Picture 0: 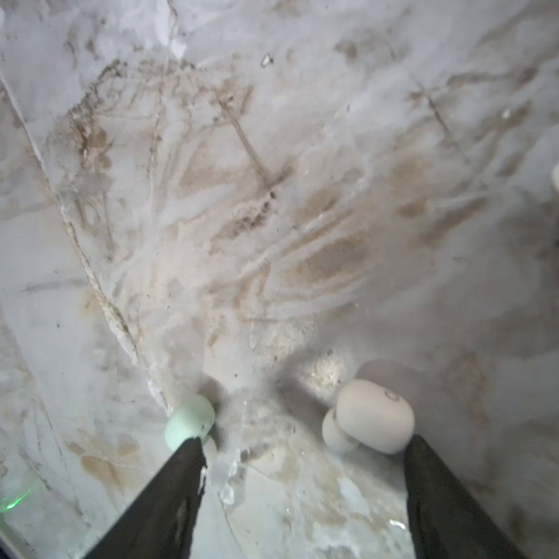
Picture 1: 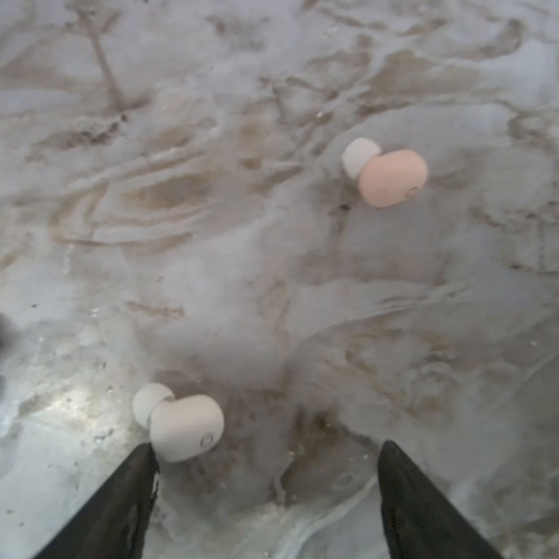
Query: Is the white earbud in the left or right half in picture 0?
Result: right
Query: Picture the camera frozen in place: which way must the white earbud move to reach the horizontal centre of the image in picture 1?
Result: right
